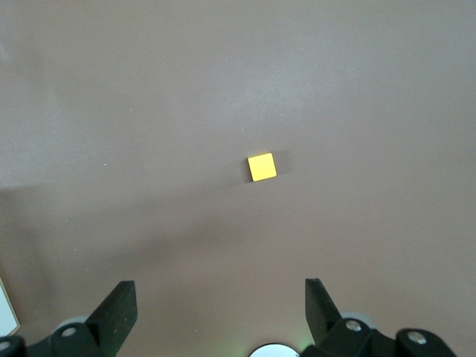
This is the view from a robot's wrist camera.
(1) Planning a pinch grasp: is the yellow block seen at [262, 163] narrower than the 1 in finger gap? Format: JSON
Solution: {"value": false}
